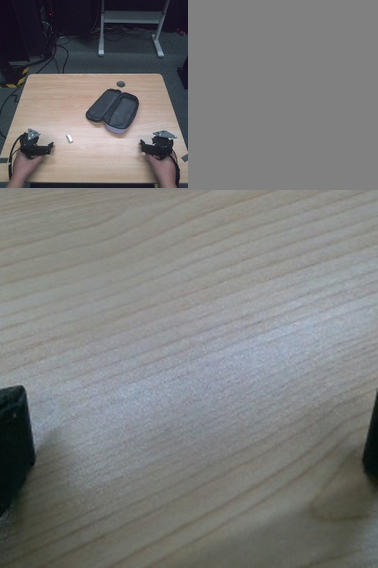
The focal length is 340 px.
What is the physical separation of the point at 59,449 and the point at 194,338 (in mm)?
55

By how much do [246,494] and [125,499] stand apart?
1.29 inches

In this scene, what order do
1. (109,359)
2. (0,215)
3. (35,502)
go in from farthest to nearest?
1. (0,215)
2. (109,359)
3. (35,502)

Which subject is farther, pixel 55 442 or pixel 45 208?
pixel 45 208

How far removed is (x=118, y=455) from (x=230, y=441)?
0.106 feet

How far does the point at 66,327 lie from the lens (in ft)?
0.372

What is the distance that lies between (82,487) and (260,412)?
56mm

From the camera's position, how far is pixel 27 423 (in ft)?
0.256

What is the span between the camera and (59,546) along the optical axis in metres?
0.084

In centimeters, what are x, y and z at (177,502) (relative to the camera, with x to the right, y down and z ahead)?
(-0.3, 3.3, 9.1)

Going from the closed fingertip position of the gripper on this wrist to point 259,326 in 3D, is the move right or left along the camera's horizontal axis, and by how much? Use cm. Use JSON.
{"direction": "right", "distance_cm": 2.3}

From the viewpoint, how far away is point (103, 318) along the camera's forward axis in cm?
11.6

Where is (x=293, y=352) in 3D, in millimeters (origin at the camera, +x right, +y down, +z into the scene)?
(34, -9, 115)

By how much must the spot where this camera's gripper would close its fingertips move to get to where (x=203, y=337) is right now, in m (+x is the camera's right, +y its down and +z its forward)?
(0.004, -0.022, 0.001)

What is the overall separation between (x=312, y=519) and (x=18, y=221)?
151 mm

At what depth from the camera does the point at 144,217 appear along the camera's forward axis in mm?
140

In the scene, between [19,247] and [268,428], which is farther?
[19,247]

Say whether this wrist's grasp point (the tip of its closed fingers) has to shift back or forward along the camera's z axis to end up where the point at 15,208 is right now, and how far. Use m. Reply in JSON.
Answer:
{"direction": "forward", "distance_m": 0.025}

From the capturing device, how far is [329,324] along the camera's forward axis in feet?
0.396

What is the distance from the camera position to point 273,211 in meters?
0.146

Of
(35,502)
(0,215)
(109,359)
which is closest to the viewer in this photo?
(35,502)

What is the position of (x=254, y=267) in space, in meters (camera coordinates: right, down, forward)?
(0.024, -0.042, 0.131)

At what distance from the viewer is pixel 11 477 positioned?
0.072 meters

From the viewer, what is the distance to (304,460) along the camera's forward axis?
99 mm

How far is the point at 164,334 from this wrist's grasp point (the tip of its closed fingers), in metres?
0.025

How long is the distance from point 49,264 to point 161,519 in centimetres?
9.9

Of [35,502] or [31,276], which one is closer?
[35,502]
